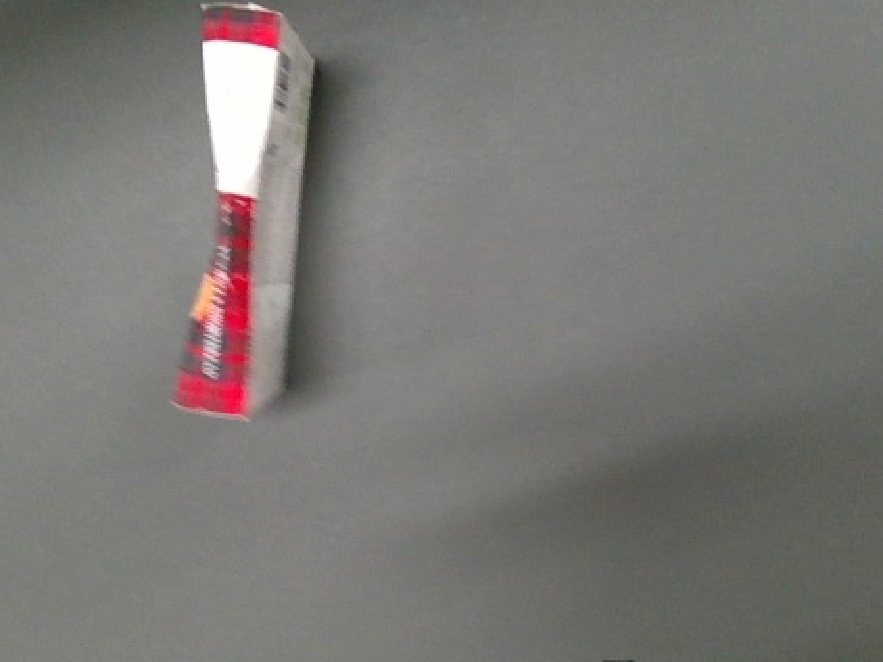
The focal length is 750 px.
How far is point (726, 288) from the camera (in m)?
0.48
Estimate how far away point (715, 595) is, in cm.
52.7
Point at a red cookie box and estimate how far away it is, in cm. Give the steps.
Position in the image: (240, 210)
Edge pixels: (228, 417), (260, 6)
Size in pixels = √((260 − 228)² + (417 − 6)²) = 412 px
Physical size ≈ 21.1 cm
Distance from the camera = focal length × physical size / size in pixels = 750 × 21.1 / 412 = 38.4 cm
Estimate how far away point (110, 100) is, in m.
0.48
